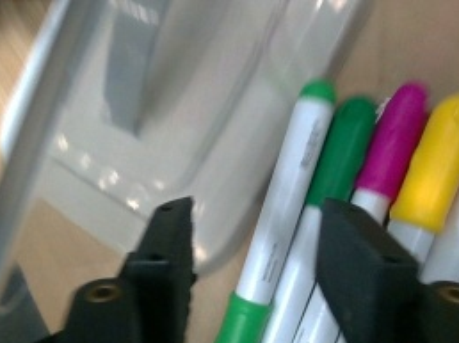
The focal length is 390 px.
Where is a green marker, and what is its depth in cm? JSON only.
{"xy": [278, 240], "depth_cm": 14.9}
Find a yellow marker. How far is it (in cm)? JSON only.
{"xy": [438, 160], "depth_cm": 14.0}
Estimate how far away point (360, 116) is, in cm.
14.9
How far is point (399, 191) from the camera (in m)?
0.149
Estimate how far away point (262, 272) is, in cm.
14.9
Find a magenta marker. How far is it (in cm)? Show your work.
Location: (388, 151)
Edges: (372, 194), (417, 84)
Apparent size = sqrt((417 - 372)**2 + (194 - 84)**2) = 119 px
True size ~ 4.6 cm
Distance = focal length * true size / apparent size = 390 * 4.6 / 119 = 15.1 cm
